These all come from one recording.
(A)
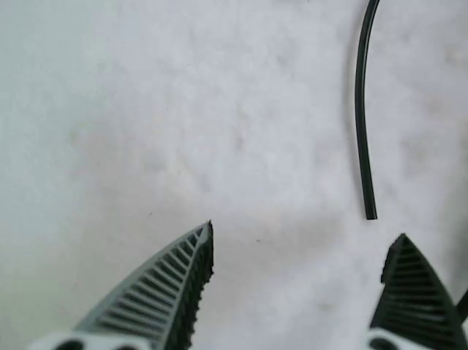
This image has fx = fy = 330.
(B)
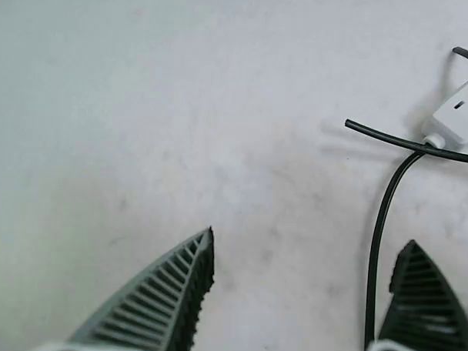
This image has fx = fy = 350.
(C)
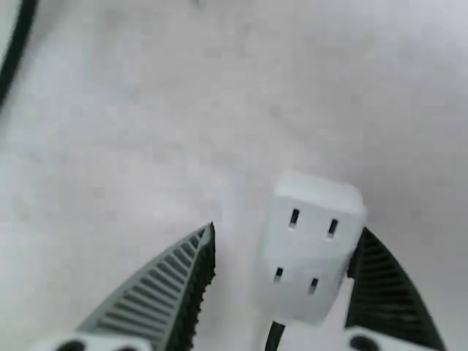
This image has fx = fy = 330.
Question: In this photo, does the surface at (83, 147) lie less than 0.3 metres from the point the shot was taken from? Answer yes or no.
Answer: Yes.

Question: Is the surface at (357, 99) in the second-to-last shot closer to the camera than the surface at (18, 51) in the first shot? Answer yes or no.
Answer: No.

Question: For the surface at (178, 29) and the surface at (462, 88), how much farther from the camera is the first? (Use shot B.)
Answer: 0.051 metres.

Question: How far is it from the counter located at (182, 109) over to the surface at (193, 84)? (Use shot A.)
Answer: 0.012 metres.

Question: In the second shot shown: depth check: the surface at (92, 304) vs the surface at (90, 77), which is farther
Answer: The surface at (90, 77).

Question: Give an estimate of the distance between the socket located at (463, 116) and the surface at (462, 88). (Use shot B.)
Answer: 0.016 metres.

